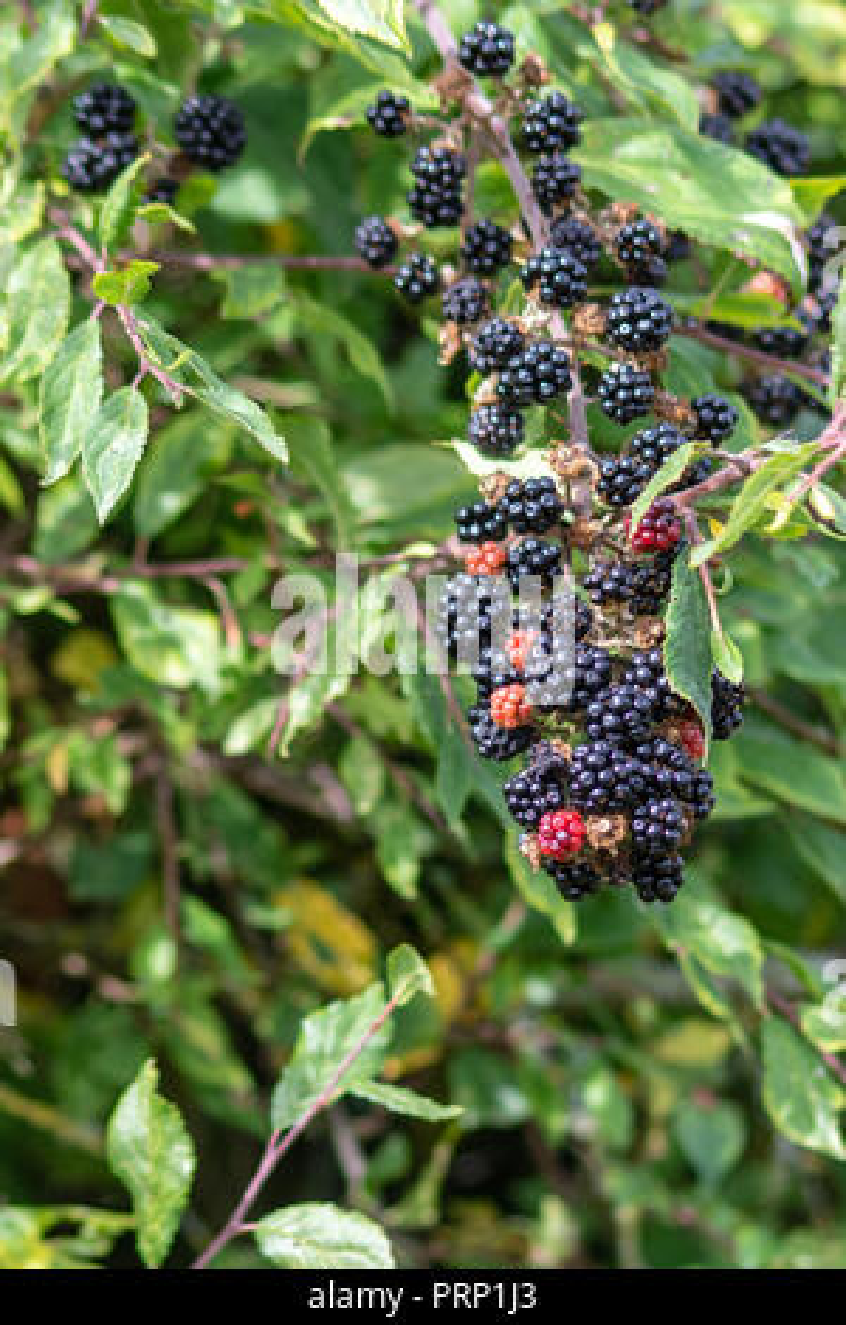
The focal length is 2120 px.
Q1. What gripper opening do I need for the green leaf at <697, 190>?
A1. Roughly 2.2 cm.

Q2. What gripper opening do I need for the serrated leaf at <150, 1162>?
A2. Roughly 2.1 cm.

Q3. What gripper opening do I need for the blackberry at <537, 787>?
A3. Roughly 1.7 cm.

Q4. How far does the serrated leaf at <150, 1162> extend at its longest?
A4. Best guess, 4.8 cm.

